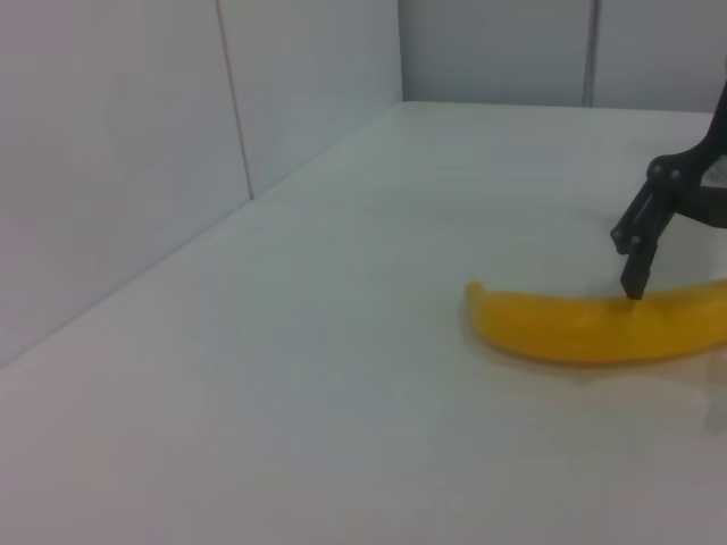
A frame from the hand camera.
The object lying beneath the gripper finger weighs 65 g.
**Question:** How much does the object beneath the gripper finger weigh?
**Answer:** It weighs 65 g.

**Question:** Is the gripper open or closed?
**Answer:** Can't tell, it's only partly in view

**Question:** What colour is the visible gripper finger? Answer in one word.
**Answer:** Black

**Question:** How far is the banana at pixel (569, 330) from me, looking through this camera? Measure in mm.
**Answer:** 411

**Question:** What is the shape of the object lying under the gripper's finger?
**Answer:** Long and slightly curved

